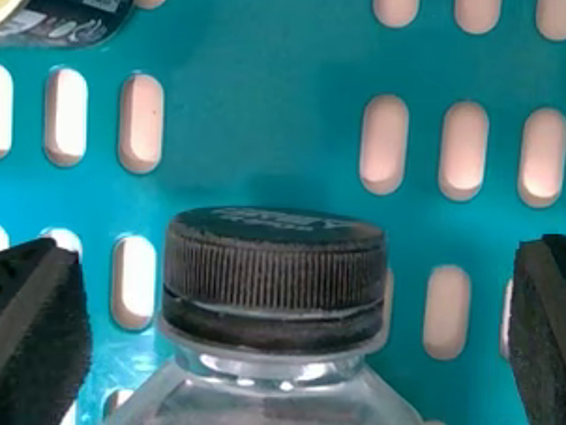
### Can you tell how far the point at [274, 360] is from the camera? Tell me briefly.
Depth: 118 millimeters.

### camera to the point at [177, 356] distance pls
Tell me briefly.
133 millimeters, roughly.

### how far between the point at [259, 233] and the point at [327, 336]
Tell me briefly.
Looks like 22 millimeters.

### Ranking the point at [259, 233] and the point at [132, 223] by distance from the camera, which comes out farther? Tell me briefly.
The point at [132, 223], I'd say.

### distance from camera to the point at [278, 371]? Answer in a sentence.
It's roughly 120 millimeters from the lens.

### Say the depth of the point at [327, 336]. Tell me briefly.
118 millimeters or so.

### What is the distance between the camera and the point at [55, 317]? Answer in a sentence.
It's roughly 108 millimeters from the lens.

